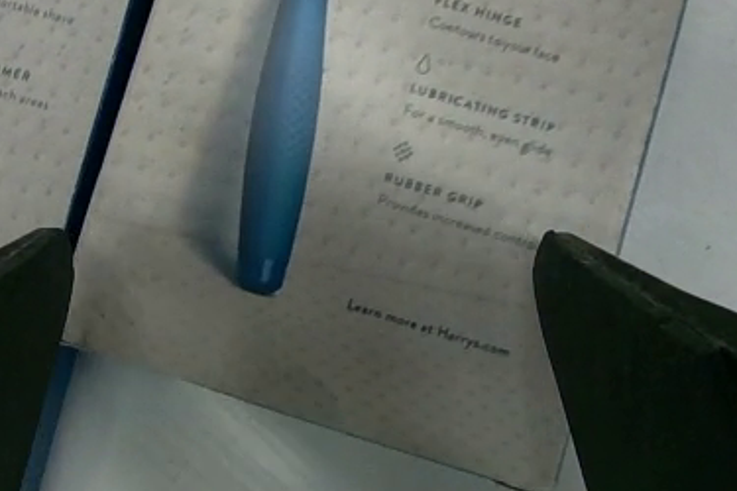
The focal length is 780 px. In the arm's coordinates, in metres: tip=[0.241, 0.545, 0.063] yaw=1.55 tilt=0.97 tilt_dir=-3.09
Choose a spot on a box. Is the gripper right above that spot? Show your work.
Box: at (484, 54)
Spot straight below the gripper: (295, 234)
Gap right in the image ~ 0.040 m
Gap up in the image ~ 0.039 m
Image right, in the arm's axes = (cos(yaw), sin(yaw)) = (cos(1.55), sin(1.55)) = (0.021, 1.000)
Image up, in the arm's axes = (-sin(yaw), cos(yaw)) = (-1.000, 0.021)
Move = gap right * image right + gap up * image up = 0.040 * (0.021, 1.000) + 0.039 * (-1.000, 0.021) = (-0.038, 0.041) m
New position = tip + move = (0.241, 0.545) + (-0.038, 0.041) = (0.203, 0.586) m
Length of the move = sqrt((-0.038)**2 + 0.041**2) = 0.056 m
Lined up (within 0.02 m)? 0.056 >= 0.02, so no
